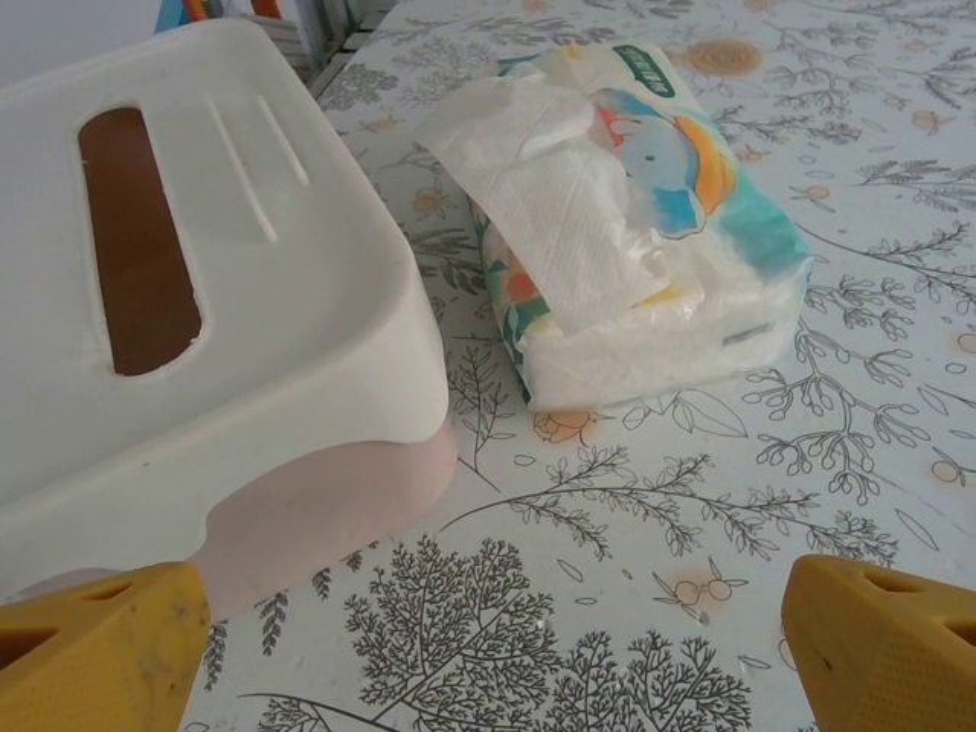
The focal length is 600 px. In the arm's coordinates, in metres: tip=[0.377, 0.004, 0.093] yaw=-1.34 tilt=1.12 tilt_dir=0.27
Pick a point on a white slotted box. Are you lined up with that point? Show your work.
White slotted box: at (293, 438)
Going straight down, the gripper lands at: (528, 694)
Error right in the image ≈ -0.043 m
Error up in the image ≈ 0.038 m
Image right, in the arm's axes = (cos(yaw), sin(yaw)) = (cos(-1.34), sin(-1.34)) = (0.229, -0.973)
Image up, in the arm's axes = (-sin(yaw), cos(yaw)) = (0.973, 0.229)
Move = error right * image right + error up * image up = -0.043 * (0.229, -0.973) + 0.038 * (0.973, 0.229) = (0.027, 0.051) m
New position = tip + move = (0.377, 0.004) + (0.027, 0.051) = (0.404, 0.055) m
Length of the move = sqrt(0.027^2 + 0.051^2) = 0.058 m
Lined up (within 0.02 m)? 0.058 >= 0.02, so no
